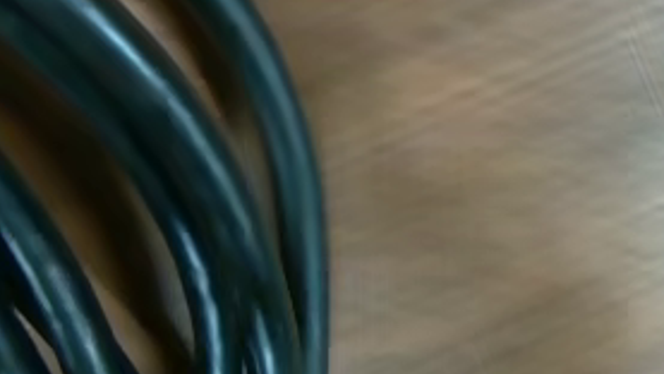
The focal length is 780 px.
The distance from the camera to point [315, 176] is 9.3 cm.
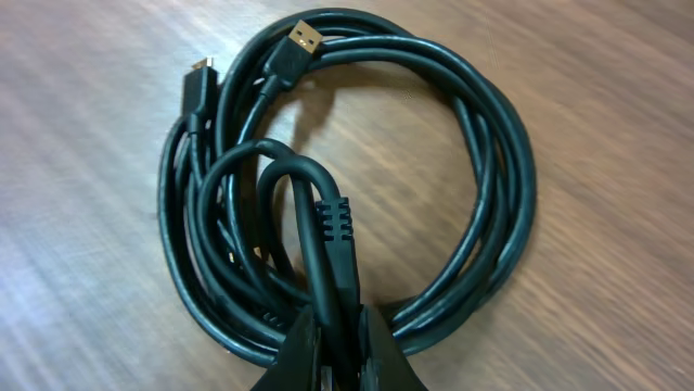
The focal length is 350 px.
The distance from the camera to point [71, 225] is 15.4 cm.
